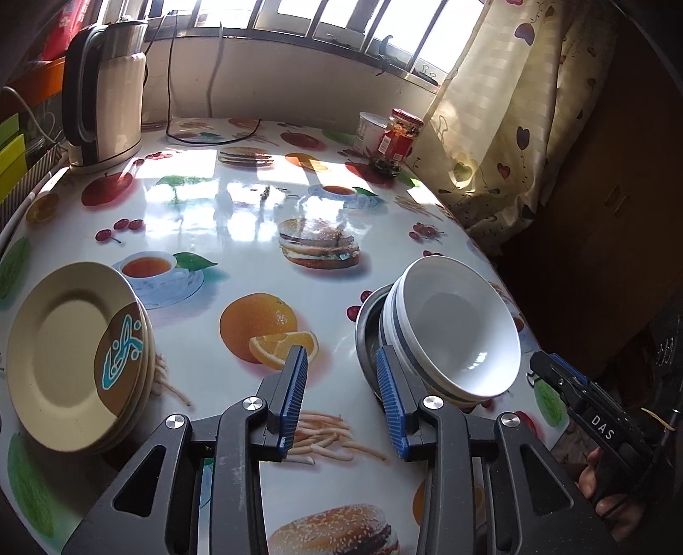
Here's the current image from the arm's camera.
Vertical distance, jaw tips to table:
0.071 m.
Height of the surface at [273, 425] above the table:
0.104 m.
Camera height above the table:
0.187 m.
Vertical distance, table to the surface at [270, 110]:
0.017 m.
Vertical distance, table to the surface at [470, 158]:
0.097 m.
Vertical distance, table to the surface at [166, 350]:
0.000 m.
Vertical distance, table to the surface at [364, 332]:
0.040 m.
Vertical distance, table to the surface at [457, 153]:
0.087 m.
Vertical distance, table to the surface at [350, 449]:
0.000 m.
